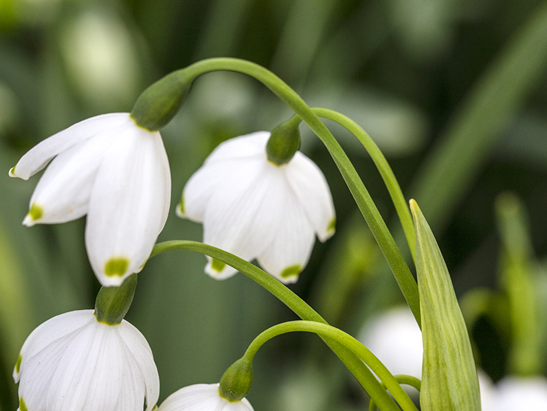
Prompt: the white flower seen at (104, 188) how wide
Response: 1.9 centimeters

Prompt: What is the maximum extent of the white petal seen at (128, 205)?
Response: 1.9 centimeters

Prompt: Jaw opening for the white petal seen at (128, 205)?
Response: 0.9 centimeters

